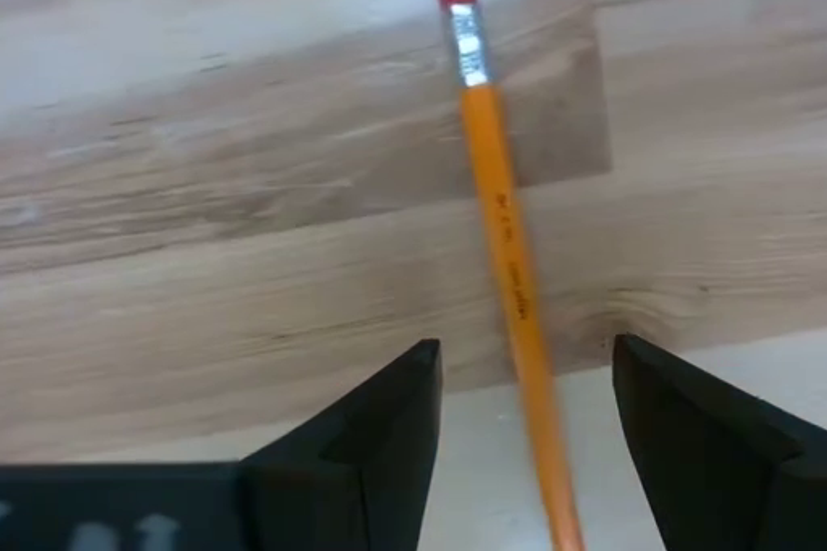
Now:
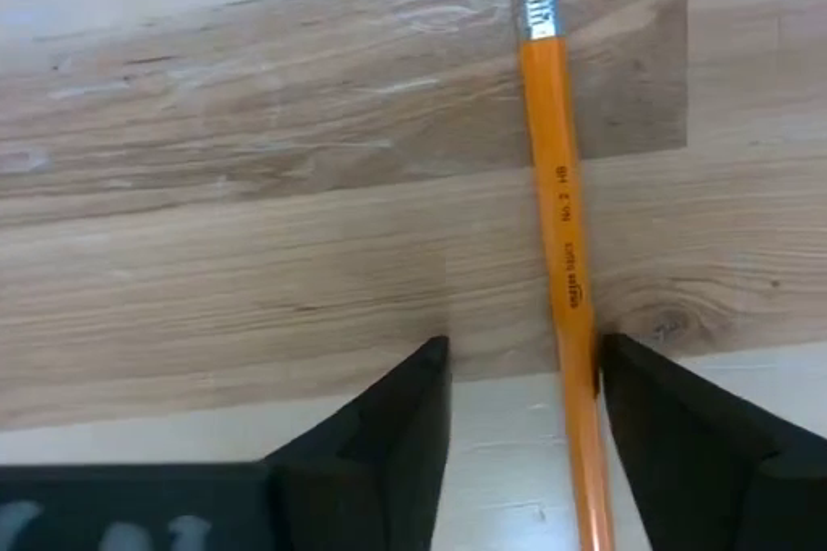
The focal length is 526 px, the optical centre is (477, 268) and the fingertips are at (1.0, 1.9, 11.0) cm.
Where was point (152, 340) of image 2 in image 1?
[141, 373]
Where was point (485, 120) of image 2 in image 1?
[434, 157]
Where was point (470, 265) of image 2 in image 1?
[428, 288]
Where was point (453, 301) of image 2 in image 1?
[414, 321]
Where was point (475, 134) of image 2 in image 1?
[425, 170]
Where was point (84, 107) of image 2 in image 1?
[76, 164]
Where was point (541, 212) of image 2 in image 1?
[488, 236]
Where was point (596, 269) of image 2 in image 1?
[542, 284]
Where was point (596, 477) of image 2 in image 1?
[561, 482]
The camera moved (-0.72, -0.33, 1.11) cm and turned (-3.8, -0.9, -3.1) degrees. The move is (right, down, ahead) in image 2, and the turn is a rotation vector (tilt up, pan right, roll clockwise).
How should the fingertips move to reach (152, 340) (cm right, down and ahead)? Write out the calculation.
Match in image 1: (141, 373)
Lens distortion: small
With the camera's turn undone = (141, 373) rotated by (3.8, 0.9, 3.1) degrees = (152, 319)
Shift in y = 319 − 340 = -21 px
Pixels from centre = 319 − 268 = 51 px
Depth = (focal length × move down − pixels from centre × move ahead) / shift = (526 × (-0.33) − 51 × 1.11) / (-21) = (-173.58 − 56.61) / (-21) = -230.19 / (-21) = 11.0 cm
Right of the camera = (x − centre x) × depth / focal length = (152 − 477) × 11.0 / 526 = -6.8 cm
Down from the camera = (y − centre y) × depth / focal length = (340 − 268) × 11.0 / 526 = 1.5 cm
Offset = (right, down, depth) − fingertips = (-6.8, 1.5, 11.0) − (1.0, 1.9, 11.0) = (-7.8, -0.4, 0.0) cm
Is that point where the fingertips would close? no
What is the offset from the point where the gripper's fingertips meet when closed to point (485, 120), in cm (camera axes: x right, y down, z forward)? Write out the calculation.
Match in image 1: (434, 157)
Lens distortion: small
With the camera's turn undone = (434, 157) rotated by (3.8, 0.9, 3.1) degrees = (449, 118)
Shift in x = 449 − 485 = -36 px
Pixels from centre = 449 − 477 = -28 px
Depth = (focal length × move right − pixels from centre × move ahead) / shift = (526 × (-0.72) − (-28) × 1.11) / (-36) = (-378.72 − (-31.08)) / (-36) = -347.64 / (-36) = 9.7 cm
Right of the camera = (x − centre x) × depth / focal length = (485 − 477) × 9.7 / 526 = 0.1 cm
Down from the camera = (y − centre y) × depth / focal length = (120 − 268) × 9.7 / 526 = -2.7 cm
Offset = (right, down, depth) − fingertips = (0.1, -2.7, 9.7) − (1.0, 1.9, 11.0) = (-0.9, -4.6, -1.3) cm
Is that point where the fingertips would close? no
